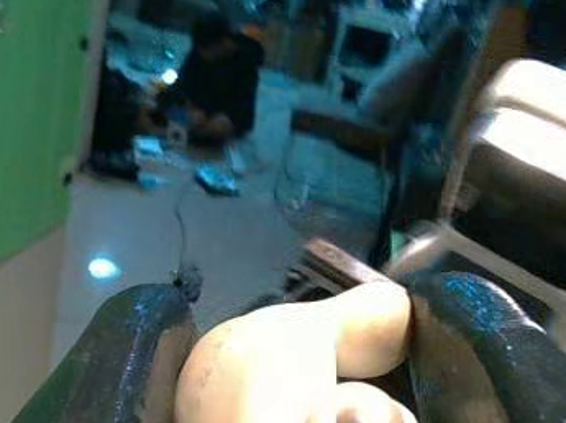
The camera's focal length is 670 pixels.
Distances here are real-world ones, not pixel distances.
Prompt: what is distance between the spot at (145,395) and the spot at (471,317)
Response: 4.1 cm

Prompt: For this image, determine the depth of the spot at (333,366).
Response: 9.3 cm

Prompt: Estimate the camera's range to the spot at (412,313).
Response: 10.0 cm

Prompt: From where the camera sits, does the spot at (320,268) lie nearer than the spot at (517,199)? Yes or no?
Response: no

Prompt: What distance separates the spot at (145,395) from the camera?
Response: 7.3 cm

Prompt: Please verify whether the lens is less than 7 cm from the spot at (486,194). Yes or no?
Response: no

